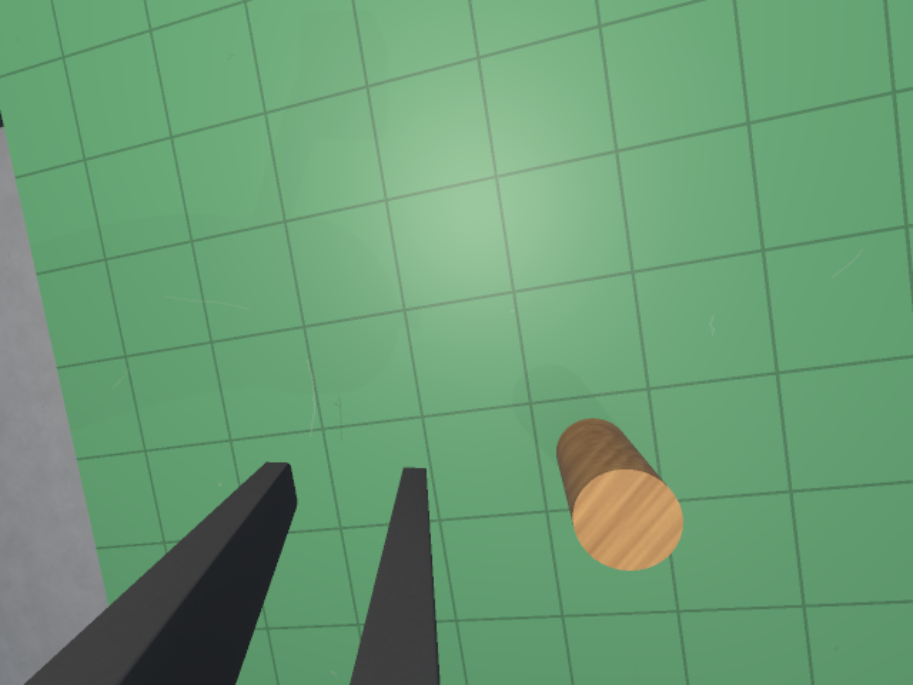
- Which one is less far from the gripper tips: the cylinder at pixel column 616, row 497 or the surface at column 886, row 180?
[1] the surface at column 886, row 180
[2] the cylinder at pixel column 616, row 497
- [2]
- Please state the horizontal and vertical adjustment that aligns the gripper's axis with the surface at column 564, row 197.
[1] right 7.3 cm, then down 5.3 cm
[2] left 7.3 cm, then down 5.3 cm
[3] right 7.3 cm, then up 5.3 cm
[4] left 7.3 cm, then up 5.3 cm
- [3]
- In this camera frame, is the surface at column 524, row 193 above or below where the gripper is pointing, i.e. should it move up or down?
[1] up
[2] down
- [1]
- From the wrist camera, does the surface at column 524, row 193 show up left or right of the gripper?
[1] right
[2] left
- [1]
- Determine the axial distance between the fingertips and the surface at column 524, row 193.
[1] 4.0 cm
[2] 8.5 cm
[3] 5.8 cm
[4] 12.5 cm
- [4]
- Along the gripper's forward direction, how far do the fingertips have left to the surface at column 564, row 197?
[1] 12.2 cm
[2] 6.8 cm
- [1]
